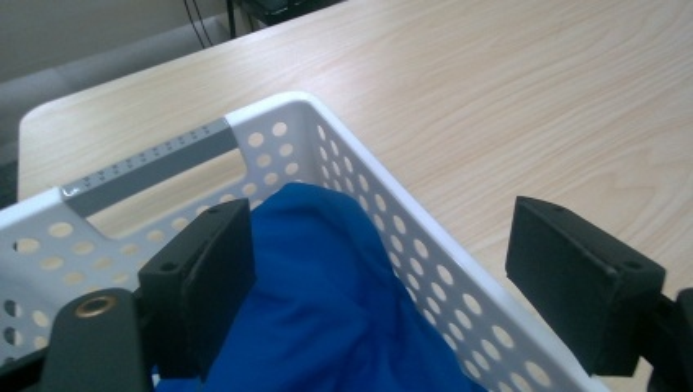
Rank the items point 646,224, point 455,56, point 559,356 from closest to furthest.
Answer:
1. point 559,356
2. point 646,224
3. point 455,56

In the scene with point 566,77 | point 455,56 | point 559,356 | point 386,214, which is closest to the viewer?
point 559,356

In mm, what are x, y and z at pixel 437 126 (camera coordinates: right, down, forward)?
(70, -54, 277)

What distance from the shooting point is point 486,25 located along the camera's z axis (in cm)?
36.8

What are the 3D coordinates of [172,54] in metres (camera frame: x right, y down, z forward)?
(-0.689, -0.558, 1.389)

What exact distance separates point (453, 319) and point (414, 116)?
0.590 ft

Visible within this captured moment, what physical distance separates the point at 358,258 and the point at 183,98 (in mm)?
243

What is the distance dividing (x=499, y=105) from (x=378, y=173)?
0.614 feet

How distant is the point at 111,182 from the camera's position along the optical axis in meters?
0.161

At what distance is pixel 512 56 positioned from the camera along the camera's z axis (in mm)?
330

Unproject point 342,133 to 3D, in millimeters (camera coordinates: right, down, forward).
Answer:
(-2, -30, 169)

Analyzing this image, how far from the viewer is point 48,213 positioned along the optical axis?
15.4 centimetres

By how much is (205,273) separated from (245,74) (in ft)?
1.008

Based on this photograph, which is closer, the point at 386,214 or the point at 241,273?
the point at 241,273

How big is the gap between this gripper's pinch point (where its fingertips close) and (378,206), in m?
0.050

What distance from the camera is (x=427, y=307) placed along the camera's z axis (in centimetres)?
16.7

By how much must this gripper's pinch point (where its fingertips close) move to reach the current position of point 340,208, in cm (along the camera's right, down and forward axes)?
(-1.3, -0.1, 7.2)

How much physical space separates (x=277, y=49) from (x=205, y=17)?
1.126 meters

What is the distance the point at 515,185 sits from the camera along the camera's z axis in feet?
0.776

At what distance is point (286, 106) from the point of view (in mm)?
188

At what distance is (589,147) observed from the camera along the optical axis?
0.830 ft

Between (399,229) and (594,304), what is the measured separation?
8.9 cm

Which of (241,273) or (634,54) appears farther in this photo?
(634,54)

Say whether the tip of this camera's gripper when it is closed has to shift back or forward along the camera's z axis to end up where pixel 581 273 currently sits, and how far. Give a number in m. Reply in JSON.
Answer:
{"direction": "back", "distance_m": 0.042}

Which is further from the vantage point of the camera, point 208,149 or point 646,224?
point 646,224

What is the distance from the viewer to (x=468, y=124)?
27.6 centimetres

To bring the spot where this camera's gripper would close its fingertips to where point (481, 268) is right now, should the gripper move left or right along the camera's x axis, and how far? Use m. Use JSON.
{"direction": "right", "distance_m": 0.036}
